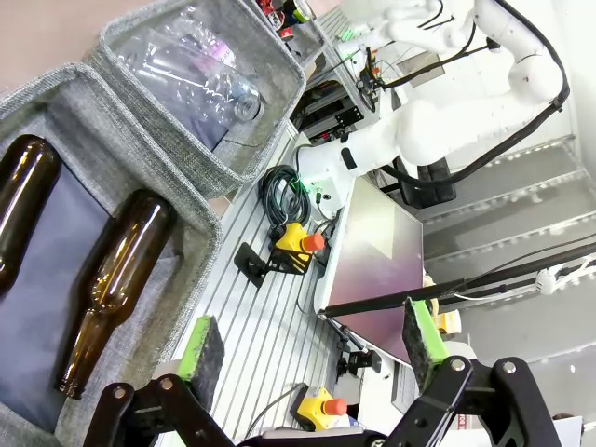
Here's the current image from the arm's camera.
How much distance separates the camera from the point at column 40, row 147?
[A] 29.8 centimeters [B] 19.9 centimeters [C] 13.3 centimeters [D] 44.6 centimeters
B
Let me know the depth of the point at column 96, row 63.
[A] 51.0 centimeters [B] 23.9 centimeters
B
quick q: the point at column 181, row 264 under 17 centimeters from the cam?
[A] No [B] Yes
A
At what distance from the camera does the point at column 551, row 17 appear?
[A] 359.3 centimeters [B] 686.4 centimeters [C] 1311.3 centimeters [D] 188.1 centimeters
D
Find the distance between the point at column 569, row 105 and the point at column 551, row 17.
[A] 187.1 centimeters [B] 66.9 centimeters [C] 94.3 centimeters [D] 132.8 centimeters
C
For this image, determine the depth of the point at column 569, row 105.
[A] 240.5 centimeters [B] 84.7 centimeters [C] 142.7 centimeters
A
